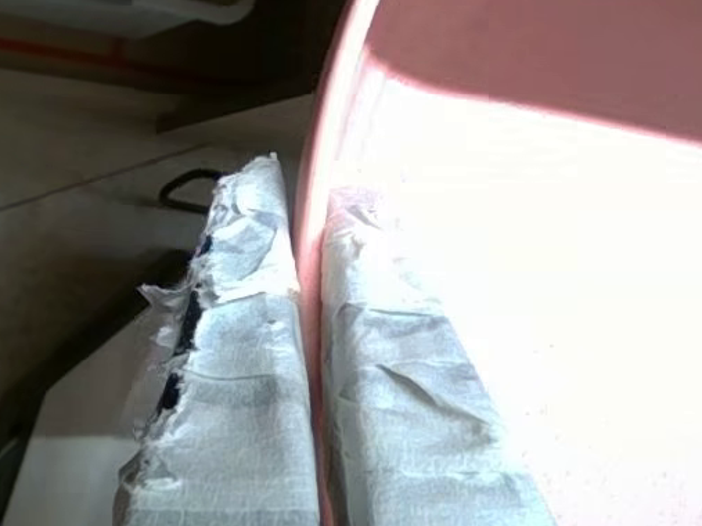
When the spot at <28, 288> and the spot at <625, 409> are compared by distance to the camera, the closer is the spot at <625, 409>.
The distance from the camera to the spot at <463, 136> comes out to 0.15 meters.
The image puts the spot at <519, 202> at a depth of 0.16 meters.
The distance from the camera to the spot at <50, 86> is 0.72 meters.
